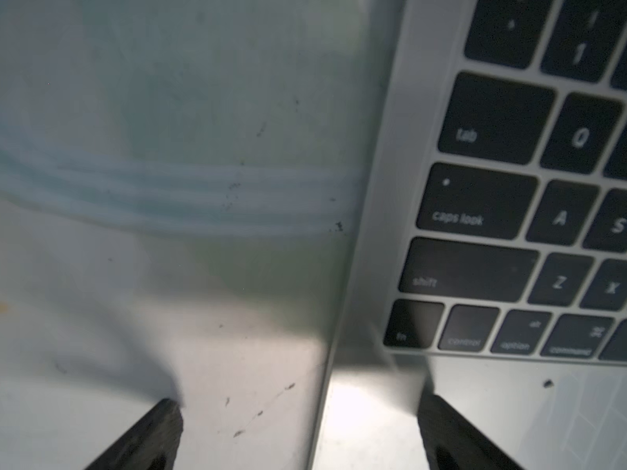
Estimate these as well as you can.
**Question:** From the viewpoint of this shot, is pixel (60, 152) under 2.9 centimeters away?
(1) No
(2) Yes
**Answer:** (1)

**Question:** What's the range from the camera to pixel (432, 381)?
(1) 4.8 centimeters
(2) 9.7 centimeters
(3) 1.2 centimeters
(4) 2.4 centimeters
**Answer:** (2)

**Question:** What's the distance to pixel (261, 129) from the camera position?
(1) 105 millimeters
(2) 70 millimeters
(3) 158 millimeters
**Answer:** (2)

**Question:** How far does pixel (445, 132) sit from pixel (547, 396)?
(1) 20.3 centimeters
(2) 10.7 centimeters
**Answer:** (2)

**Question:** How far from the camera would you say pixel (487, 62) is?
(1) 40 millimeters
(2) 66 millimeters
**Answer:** (2)

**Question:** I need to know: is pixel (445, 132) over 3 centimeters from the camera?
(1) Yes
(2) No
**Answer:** (1)

